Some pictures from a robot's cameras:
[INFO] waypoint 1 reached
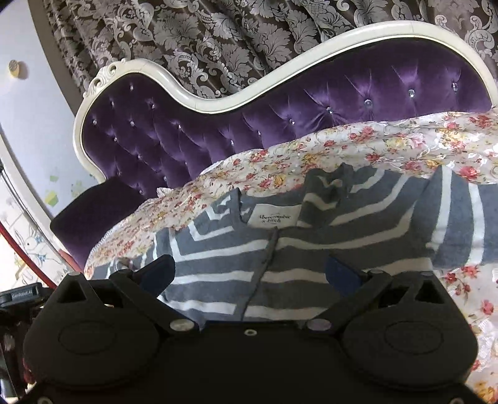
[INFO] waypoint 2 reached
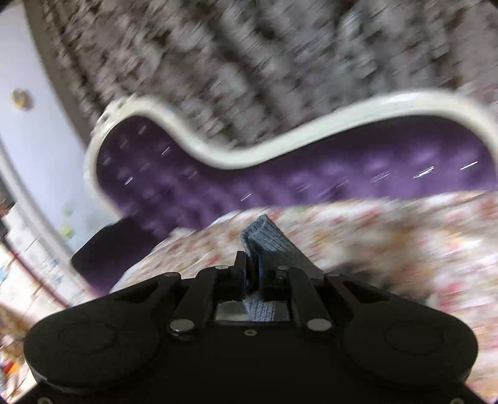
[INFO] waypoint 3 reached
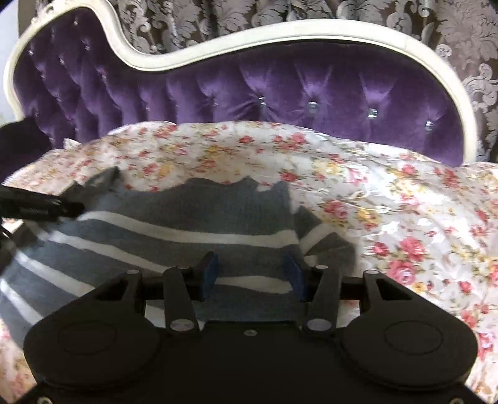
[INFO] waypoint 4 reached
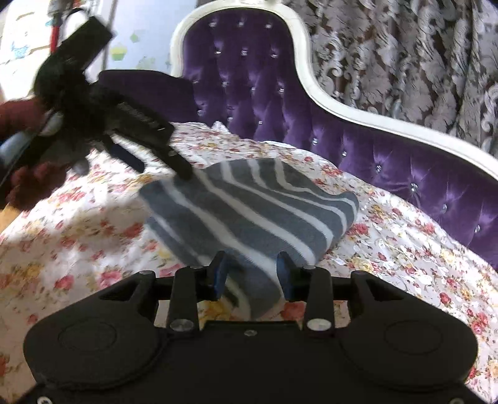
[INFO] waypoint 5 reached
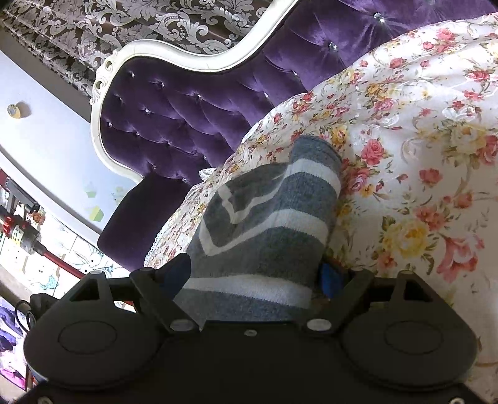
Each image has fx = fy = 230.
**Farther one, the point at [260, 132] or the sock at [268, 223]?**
The point at [260, 132]

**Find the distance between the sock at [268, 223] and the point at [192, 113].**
51.9 centimeters

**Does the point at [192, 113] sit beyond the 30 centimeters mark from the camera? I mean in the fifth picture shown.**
Yep

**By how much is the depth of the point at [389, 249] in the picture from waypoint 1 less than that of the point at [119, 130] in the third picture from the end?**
31.1 centimeters

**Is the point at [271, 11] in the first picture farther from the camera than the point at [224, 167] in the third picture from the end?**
Yep

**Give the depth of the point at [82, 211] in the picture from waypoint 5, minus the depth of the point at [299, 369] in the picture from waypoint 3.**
70.2 centimeters

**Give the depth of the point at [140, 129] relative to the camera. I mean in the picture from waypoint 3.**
44.5 centimeters

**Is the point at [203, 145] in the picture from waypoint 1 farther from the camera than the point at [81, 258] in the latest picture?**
Nope

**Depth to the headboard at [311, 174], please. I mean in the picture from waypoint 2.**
49.2 centimeters

